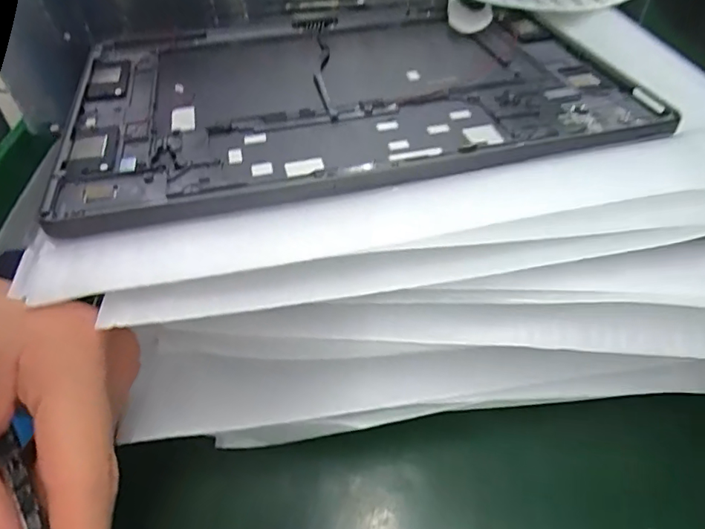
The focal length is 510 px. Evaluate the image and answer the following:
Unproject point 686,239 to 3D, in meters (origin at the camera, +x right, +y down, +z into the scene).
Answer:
(0.123, -0.009, 0.188)

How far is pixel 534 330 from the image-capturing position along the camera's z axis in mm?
200

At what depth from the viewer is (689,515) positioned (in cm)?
22.8

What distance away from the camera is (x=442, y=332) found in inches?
7.94

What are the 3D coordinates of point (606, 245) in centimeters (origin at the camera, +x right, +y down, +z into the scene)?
(9.2, -0.7, 18.5)

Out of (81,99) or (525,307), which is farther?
(81,99)

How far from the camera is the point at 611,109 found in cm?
23.7

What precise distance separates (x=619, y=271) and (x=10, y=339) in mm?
206

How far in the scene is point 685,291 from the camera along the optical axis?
0.619 feet

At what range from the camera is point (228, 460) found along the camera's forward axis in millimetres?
247

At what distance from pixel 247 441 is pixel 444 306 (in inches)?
4.82

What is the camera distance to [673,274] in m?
0.19

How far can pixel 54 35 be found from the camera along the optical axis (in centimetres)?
31.4

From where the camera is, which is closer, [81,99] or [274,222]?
[274,222]

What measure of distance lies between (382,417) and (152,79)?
21.0 cm

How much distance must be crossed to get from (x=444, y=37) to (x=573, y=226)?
161 millimetres

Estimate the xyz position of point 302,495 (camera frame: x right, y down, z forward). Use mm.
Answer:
(-24, 111, 247)

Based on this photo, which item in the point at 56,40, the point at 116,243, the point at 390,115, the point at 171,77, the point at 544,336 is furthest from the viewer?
the point at 56,40

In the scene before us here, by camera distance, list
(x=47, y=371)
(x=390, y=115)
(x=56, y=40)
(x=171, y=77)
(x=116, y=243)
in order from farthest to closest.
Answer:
(x=56, y=40) > (x=171, y=77) > (x=390, y=115) > (x=116, y=243) > (x=47, y=371)

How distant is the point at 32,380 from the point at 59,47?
252mm

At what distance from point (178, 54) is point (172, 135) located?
0.09 metres

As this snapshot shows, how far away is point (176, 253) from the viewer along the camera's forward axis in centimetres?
17.5

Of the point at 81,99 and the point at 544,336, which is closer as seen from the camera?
the point at 544,336
